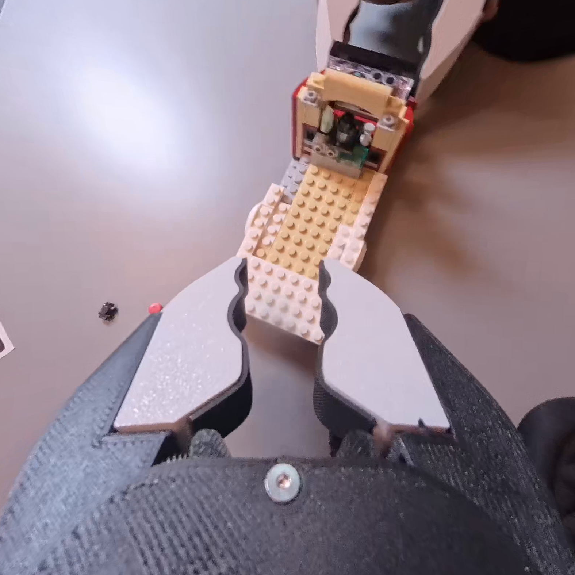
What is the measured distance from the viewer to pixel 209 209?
20.3 cm

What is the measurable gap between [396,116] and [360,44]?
145 mm

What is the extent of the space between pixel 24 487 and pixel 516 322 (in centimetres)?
22.7

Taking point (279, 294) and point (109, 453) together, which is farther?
point (279, 294)

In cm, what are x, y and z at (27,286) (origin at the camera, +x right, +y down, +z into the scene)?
(-17.1, -0.1, 19.1)

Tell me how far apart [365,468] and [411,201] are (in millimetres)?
189

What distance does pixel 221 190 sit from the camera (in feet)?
0.676

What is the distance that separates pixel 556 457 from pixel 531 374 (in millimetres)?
44

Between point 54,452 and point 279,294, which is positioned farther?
point 279,294

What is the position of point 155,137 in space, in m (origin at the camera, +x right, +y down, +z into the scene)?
(-0.100, -0.113, 0.217)

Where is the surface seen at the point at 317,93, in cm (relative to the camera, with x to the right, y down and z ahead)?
(1.5, -9.9, 14.7)

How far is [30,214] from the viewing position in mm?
203

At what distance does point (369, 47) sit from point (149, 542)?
12.24 inches

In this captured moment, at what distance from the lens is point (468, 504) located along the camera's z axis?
49mm

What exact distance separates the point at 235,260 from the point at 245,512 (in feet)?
0.290

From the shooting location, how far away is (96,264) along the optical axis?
194mm

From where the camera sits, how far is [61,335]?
0.184m

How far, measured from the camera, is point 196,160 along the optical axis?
21.2 cm

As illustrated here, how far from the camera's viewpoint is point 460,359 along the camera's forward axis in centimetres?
17.7

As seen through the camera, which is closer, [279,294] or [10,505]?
[10,505]

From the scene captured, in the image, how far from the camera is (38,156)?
21.4 cm
